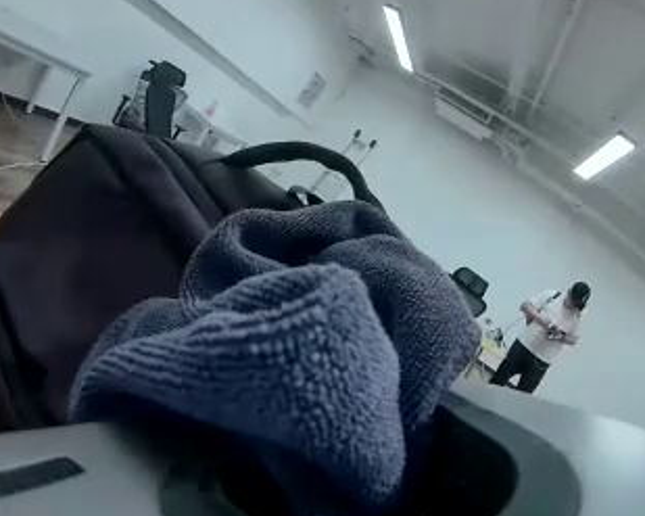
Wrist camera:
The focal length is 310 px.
Operator: please estimate depth for the spot at x=497, y=126
[a] 9.30 m
[b] 2.32 m
[c] 3.68 m
[d] 5.85 m
Robot: [c] 3.68 m
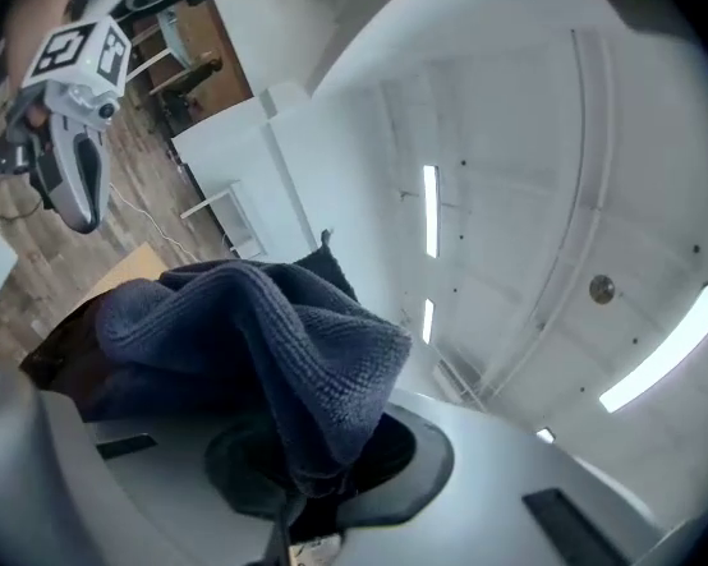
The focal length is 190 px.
Operator: please estimate depth for the spot at x=415, y=234
[a] 1.75 m
[b] 3.61 m
[c] 2.51 m
Robot: [b] 3.61 m
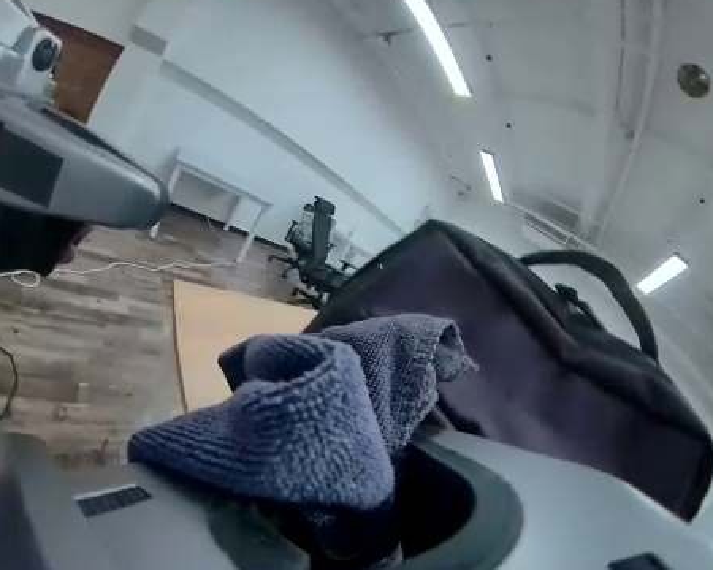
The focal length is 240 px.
Operator: please estimate depth for the backpack @ x=583, y=363
[a] 0.12 m
[b] 0.24 m
Robot: [a] 0.12 m
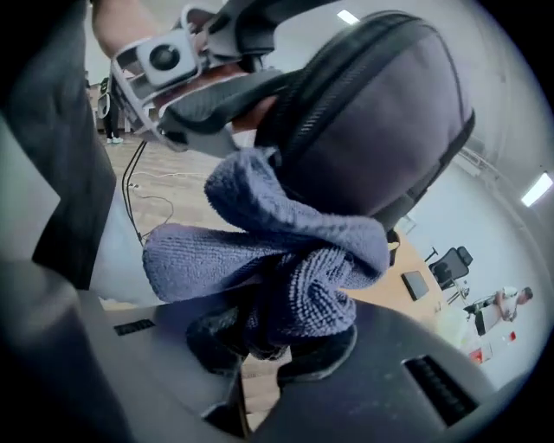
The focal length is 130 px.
Operator: please estimate depth for the spot at x=200, y=157
[a] 1.98 m
[b] 2.99 m
[c] 1.31 m
Robot: [a] 1.98 m
